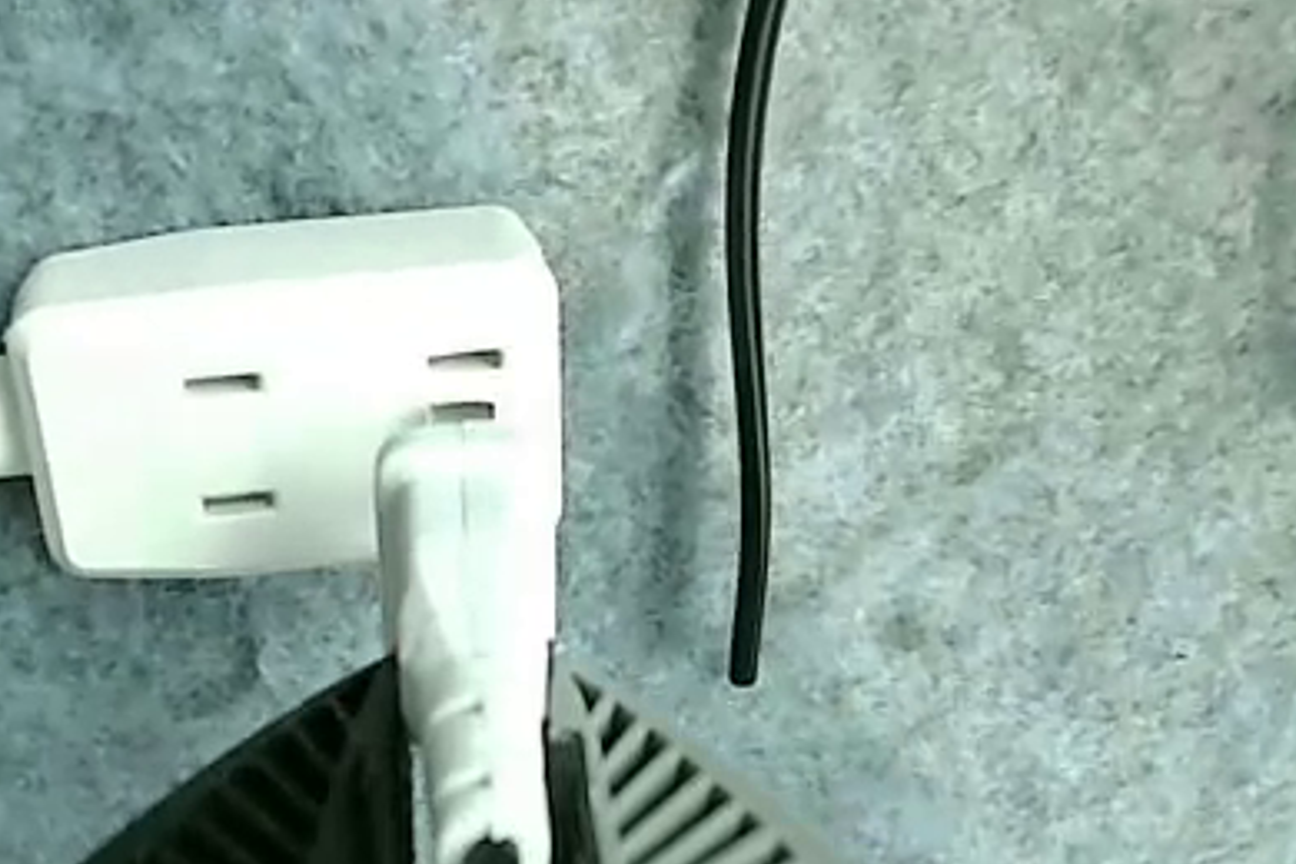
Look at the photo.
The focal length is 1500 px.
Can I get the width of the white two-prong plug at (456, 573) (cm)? 1.1
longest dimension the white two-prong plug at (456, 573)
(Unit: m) 0.034
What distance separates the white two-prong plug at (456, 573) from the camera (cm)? 11.7
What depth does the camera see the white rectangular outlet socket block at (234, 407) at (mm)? 136
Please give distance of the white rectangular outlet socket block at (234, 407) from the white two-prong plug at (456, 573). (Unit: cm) 3.1
